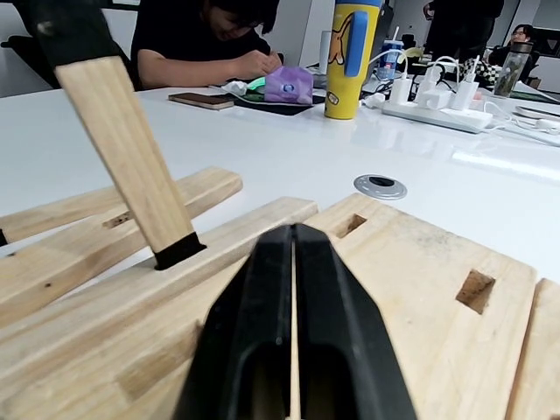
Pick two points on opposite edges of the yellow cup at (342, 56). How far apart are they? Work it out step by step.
Physical size ≈ 7.9 cm
Edge pixels: (329, 54), (368, 61)
Size in pixels = √((368 - 329)² + (61 - 54)²) = 40 px
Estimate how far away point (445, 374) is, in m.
0.108
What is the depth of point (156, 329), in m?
0.117
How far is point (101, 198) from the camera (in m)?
0.235
